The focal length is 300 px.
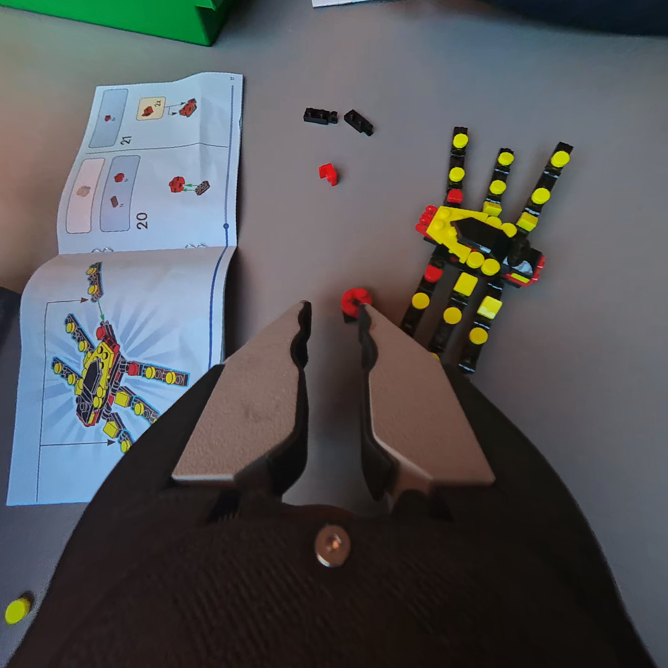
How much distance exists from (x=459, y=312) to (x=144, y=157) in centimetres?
21.1

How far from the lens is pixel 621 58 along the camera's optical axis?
207 mm

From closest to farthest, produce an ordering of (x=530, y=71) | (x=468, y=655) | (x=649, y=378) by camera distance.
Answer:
(x=468, y=655) < (x=649, y=378) < (x=530, y=71)

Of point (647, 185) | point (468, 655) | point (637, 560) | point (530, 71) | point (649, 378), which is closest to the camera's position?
point (468, 655)

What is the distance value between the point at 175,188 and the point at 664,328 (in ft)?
0.926

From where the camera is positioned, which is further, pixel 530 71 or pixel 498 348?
pixel 530 71

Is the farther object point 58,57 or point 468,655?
point 58,57

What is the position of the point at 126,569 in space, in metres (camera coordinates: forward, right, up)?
(0.050, -0.034, -0.039)

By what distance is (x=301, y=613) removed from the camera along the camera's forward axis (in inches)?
1.69

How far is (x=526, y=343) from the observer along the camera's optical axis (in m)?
0.158

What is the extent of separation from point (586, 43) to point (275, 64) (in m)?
0.221

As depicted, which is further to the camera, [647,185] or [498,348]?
[647,185]

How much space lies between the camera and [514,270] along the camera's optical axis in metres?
0.149

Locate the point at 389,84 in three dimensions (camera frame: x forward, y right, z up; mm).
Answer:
(208, 38, 172)

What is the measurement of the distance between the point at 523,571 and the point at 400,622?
0.021 metres

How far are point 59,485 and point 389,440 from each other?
0.536 ft

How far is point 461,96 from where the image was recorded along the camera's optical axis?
203 millimetres

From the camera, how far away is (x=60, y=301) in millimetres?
154

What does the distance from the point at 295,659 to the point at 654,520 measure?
7.11 inches

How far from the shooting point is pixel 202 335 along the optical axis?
0.483ft

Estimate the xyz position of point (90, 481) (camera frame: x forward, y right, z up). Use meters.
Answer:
(0.140, -0.112, -0.067)

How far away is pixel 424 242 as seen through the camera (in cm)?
17.5

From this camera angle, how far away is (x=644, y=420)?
14.6 centimetres
